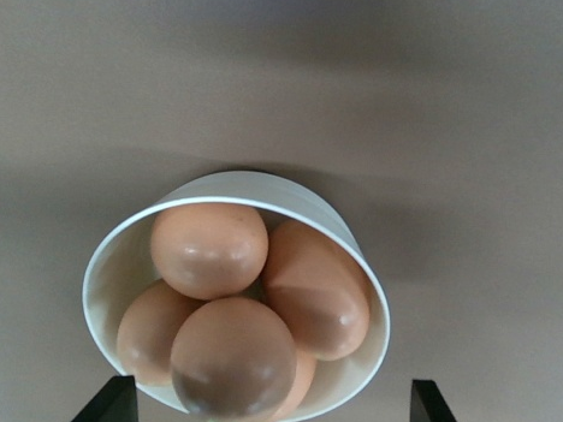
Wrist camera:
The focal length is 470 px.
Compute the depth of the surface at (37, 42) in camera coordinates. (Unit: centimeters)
It's about 18.1 centimeters away.
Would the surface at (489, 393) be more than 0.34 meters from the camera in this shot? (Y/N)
N
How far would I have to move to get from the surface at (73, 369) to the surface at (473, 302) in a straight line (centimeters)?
About 22.8 centimeters apart.
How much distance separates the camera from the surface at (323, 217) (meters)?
Depth: 0.170 meters.
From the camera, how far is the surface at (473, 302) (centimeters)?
Roughly 22.3 centimeters.
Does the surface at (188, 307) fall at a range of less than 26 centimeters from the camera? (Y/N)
Y
